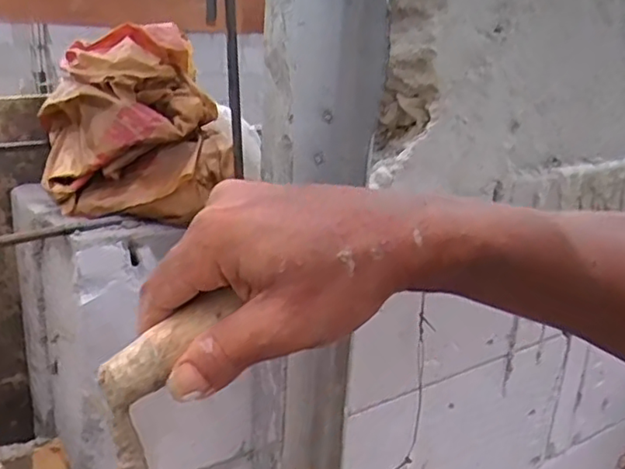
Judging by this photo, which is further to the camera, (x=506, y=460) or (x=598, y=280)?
(x=506, y=460)

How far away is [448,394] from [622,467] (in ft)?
1.788

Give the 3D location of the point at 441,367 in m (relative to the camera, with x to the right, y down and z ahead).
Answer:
(0.128, 0.132, 0.617)

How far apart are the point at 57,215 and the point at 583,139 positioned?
53.8 cm

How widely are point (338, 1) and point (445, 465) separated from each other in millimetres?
503

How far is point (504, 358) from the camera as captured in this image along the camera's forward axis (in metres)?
0.676

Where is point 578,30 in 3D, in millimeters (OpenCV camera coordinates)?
(250, -191, 585)

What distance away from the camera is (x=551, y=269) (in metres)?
0.261

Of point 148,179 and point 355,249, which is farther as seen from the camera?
point 148,179

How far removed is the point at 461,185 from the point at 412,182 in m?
0.062

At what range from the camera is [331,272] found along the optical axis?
23.3cm

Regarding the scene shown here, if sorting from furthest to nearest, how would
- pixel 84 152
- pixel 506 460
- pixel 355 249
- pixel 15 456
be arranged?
pixel 506 460 → pixel 84 152 → pixel 15 456 → pixel 355 249

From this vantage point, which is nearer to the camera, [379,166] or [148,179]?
[148,179]

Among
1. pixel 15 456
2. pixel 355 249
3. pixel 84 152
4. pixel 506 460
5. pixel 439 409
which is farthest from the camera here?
pixel 506 460

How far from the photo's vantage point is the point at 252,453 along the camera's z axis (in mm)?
507

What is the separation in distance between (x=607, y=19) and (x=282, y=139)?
0.394 metres

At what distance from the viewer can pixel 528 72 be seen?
0.551 meters

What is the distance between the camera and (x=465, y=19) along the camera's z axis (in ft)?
1.613

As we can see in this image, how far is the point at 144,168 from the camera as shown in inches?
16.51

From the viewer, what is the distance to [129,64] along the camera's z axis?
16.11 inches

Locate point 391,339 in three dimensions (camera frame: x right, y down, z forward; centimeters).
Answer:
(7.5, 9.9, 58.8)

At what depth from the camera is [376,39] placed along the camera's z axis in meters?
0.412

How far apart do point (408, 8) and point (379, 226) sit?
0.971 feet
